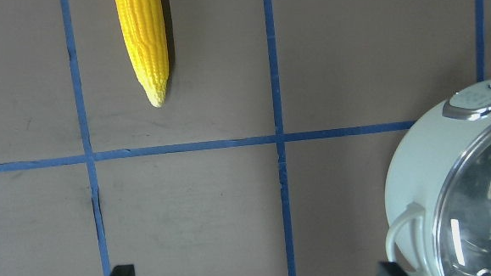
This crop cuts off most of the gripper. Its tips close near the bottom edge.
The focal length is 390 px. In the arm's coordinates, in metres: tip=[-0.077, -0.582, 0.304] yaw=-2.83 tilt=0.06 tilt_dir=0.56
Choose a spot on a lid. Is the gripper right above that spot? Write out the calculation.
Lid: at (471, 259)
Going straight down, the gripper lands at: (247, 148)
Gap right in the image ≈ 0.195 m
Gap up in the image ≈ -0.079 m
Image right, in the arm's axes = (cos(yaw), sin(yaw)) = (cos(-2.83), sin(-2.83)) = (-0.952, -0.307)
Image up, in the arm's axes = (-sin(yaw), cos(yaw)) = (0.307, -0.952)
Move = gap right × image right + gap up × image up = 0.195 × (-0.952, -0.307) + (-0.079) × (0.307, -0.952) = (-0.210, 0.015) m
Target = tip + move = (-0.077, -0.582) + (-0.210, 0.015) = (-0.287, -0.567) m
Length of the move = √((-0.210)² + 0.015²) = 0.211 m
Lined up (within 0.02 m)? 0.211 ≥ 0.02, so no
